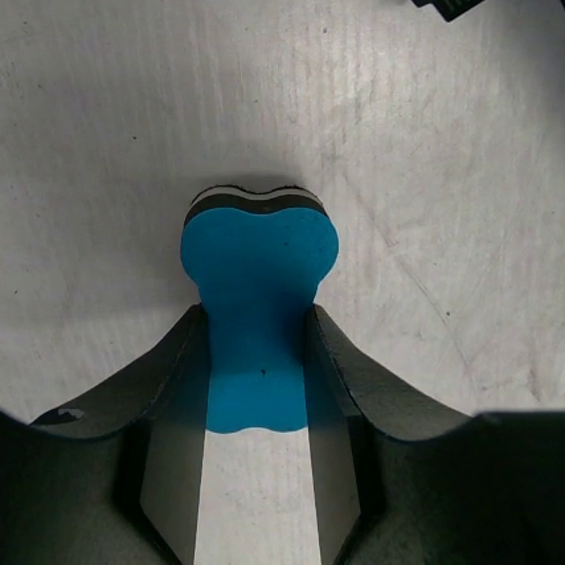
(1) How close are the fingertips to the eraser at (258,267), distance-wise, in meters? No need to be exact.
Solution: 0.03 m
